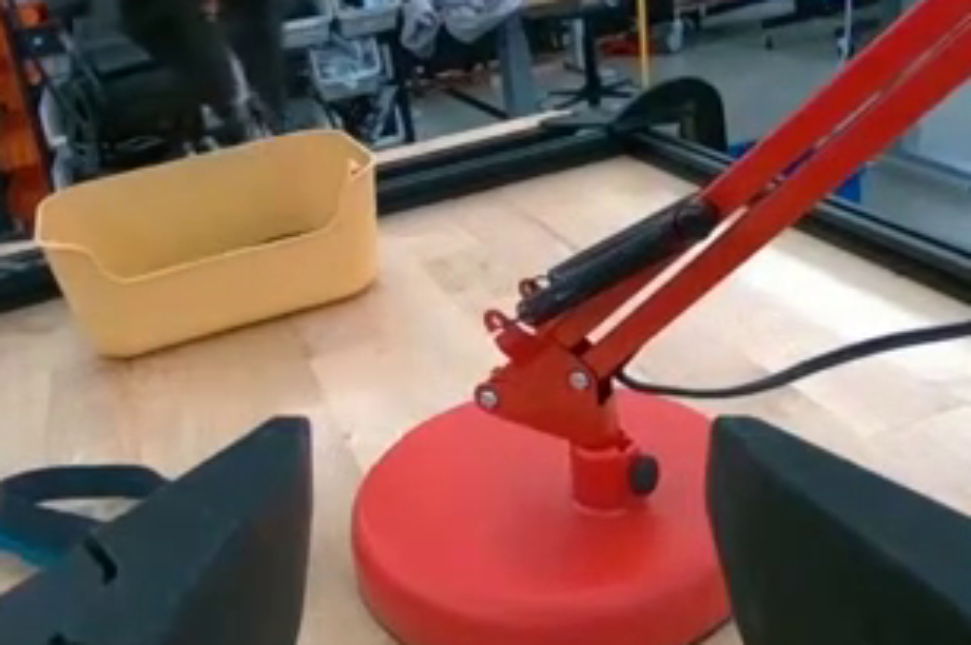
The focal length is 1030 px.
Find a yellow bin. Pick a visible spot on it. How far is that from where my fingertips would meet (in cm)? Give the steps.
Where the fingertips would meet: pixel (506, 453), depth: about 10.9 cm
Yellow bin: pixel (279, 207), depth: about 70.1 cm
Ahead = object depth - fingertip depth = 70.1 - 10.9 = 59.2 cm
Right of the fingertips: about -9.7 cm
Down from the fingertips: about -6.7 cm
Distance = sqrt(ahead^2 + right^2 + down^2) = sqrt(59.2^2 + (-9.7)^2 + (-6.7)^2) = 60.4 cm
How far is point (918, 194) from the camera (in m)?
2.777
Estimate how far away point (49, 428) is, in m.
0.535
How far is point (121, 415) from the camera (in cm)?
53.6
